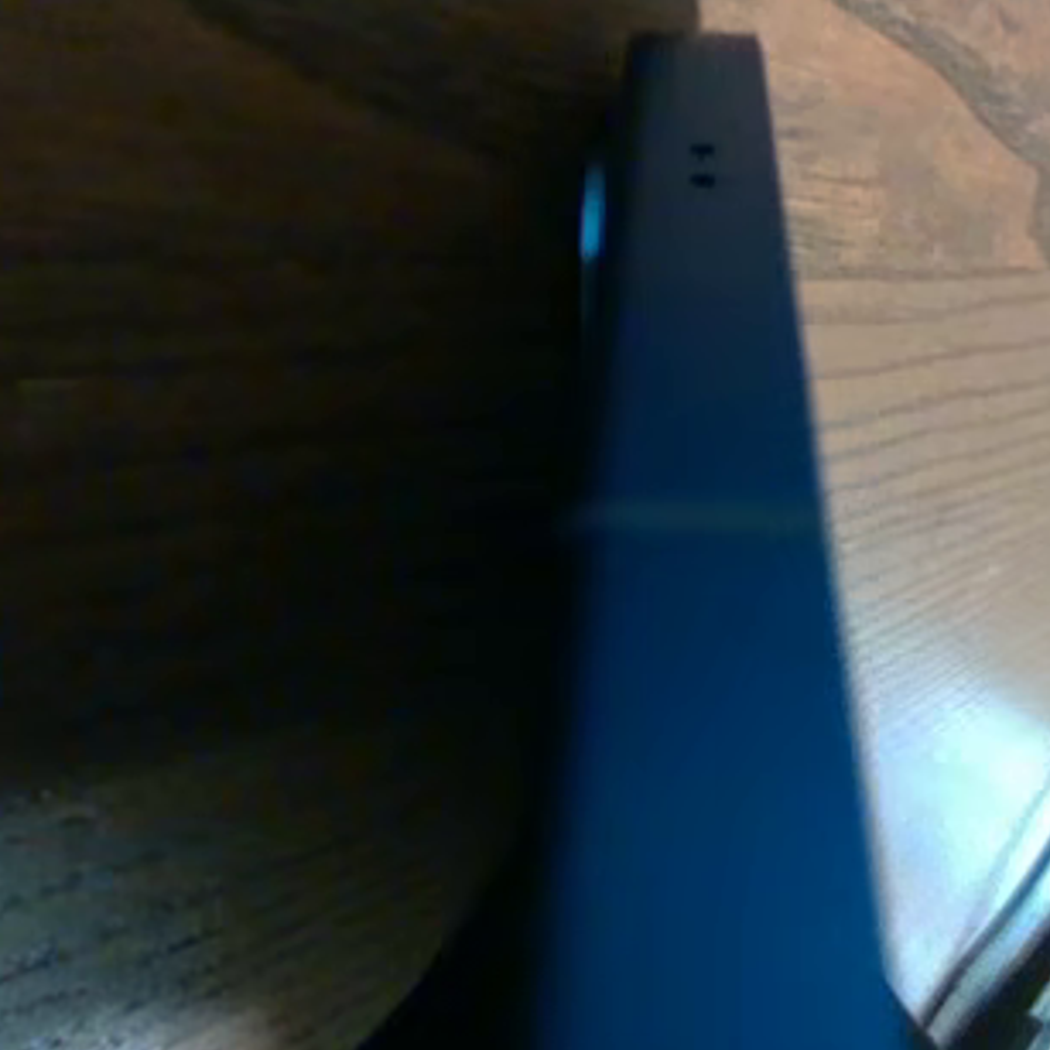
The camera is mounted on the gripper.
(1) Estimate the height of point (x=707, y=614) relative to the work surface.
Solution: 3.0 cm
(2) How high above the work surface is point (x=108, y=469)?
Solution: 0.0 cm
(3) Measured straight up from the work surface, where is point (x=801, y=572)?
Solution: 3.1 cm
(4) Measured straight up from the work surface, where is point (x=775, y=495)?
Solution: 2.8 cm
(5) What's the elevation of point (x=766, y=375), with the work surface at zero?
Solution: 2.4 cm
